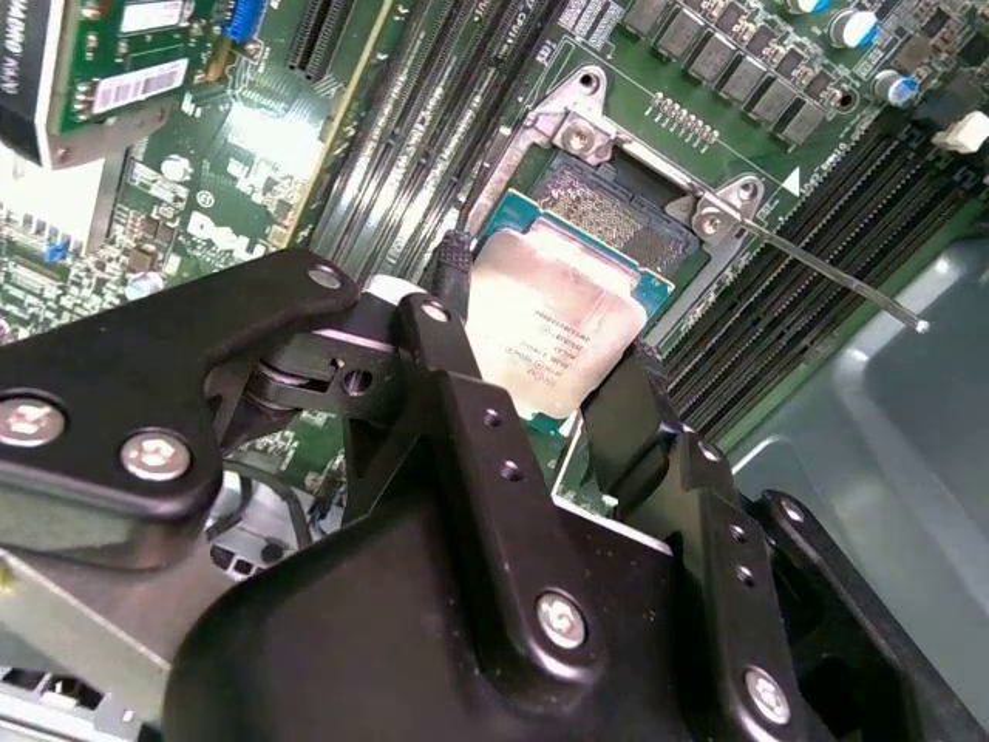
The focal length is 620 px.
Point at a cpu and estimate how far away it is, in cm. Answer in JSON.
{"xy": [557, 333], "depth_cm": 14.5}
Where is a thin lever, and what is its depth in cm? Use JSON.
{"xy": [835, 277], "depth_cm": 14.0}
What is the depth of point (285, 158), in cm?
18.0
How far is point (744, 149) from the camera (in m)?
0.17
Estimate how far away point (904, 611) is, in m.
0.15
